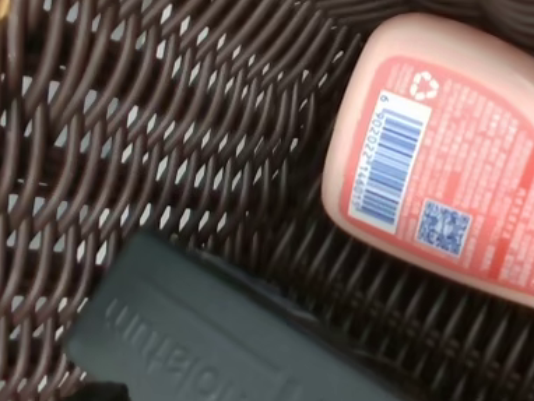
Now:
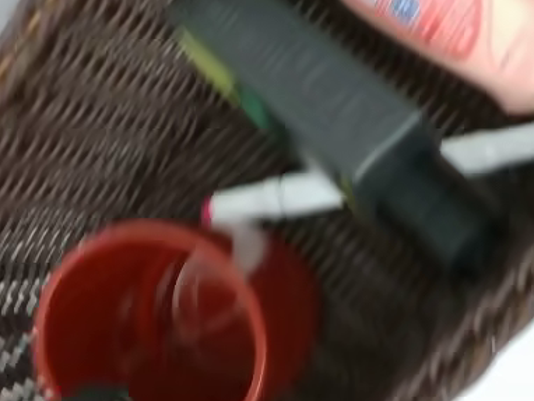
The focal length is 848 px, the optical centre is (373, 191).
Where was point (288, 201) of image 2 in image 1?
out of view
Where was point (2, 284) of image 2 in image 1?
out of view
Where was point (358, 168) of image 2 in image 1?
out of view
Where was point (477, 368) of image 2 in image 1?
out of view
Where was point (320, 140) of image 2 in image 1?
out of view
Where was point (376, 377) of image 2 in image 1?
out of view
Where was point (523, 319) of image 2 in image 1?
out of view
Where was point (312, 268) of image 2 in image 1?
out of view
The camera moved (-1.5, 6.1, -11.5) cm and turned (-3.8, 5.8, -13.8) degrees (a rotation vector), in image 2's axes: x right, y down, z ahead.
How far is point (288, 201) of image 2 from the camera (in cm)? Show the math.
Match in image 1: out of view, so can't triangulate
Estimated depth ≈ 33.8 cm
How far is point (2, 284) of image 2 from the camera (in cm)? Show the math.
Match in image 1: out of view, so can't triangulate
Estimated depth ≈ 35.0 cm
